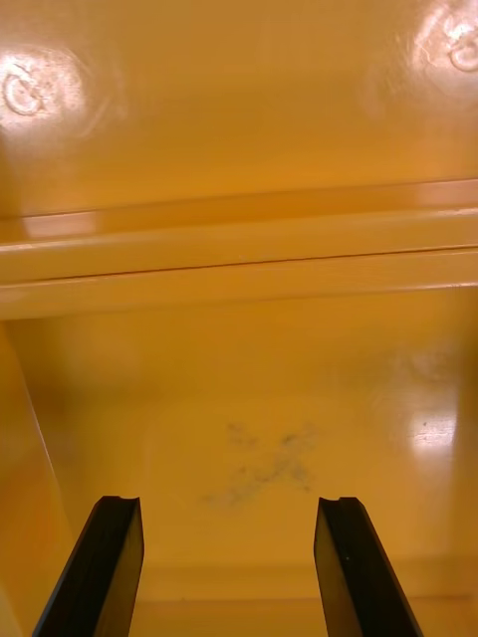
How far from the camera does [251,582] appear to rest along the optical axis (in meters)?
0.299

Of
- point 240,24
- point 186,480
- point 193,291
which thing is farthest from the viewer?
point 186,480

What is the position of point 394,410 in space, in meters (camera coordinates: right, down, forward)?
(0.101, 0.057, 0.240)

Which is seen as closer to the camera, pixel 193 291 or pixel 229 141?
pixel 193 291

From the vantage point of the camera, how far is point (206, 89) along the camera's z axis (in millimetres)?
181

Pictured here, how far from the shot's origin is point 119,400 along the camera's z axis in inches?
9.58

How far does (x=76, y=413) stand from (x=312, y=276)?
181 mm

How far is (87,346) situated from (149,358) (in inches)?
1.48

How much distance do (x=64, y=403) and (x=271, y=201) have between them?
0.175m

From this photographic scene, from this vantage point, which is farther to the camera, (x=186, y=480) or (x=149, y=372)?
(x=186, y=480)

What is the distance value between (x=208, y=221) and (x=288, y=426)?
14.9cm

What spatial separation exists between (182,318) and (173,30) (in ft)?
0.451

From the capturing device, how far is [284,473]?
0.851 ft

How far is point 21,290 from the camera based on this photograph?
0.151 meters

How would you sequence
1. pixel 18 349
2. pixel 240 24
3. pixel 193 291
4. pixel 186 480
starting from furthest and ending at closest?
pixel 186 480
pixel 18 349
pixel 240 24
pixel 193 291

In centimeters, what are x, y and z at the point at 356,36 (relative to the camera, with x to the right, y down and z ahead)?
(5.6, -12.5, 17.2)

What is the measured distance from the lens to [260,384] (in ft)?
0.775

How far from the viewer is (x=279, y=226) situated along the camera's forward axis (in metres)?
0.140

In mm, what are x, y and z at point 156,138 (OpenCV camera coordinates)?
(-36, -87, 189)

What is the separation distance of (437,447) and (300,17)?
0.251 meters

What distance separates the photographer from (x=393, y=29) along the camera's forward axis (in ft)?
0.560

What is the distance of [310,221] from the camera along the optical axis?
0.139m

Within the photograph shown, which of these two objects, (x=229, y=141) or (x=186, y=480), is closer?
(x=229, y=141)
